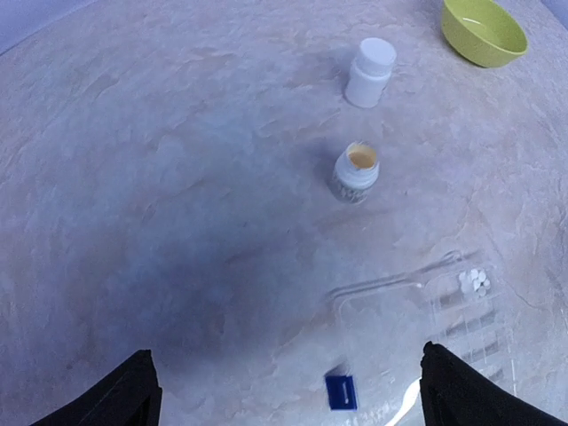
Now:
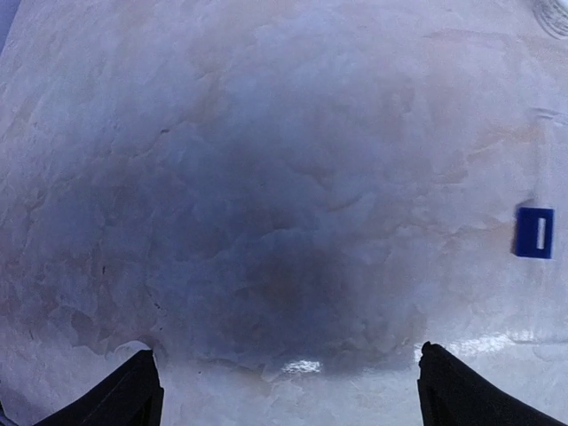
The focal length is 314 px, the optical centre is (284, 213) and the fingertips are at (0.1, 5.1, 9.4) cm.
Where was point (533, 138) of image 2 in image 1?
[332, 318]
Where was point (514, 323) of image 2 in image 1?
out of view
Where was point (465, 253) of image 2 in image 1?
[290, 417]
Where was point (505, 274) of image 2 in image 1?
[327, 423]
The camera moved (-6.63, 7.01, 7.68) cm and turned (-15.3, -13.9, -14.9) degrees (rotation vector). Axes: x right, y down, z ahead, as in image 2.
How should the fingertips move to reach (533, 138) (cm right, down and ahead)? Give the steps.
Same point in image 1: (332, 318)
Lens distortion: too large to triangulate
Depth ~ 13.0 cm
Right of the camera ~ 13.6 cm
Down from the camera ~ -4.1 cm
From the fingertips = (right, down, depth) - fingertips = (13.6, -4.1, 13.0) - (0.1, 5.1, 9.4) = (13.5, -9.2, 3.6) cm
Between the fingers? no
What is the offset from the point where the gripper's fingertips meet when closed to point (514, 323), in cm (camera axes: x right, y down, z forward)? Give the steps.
Same point in image 1: out of view, so can't triangulate
Depth ~ 12.7 cm
Right of the camera ~ 12.0 cm
Down from the camera ~ 5.8 cm
From the fingertips = (right, down, depth) - fingertips = (12.0, 5.8, 12.7) - (0.1, 5.1, 9.4) = (11.9, 0.7, 3.3) cm
Between the fingers? no
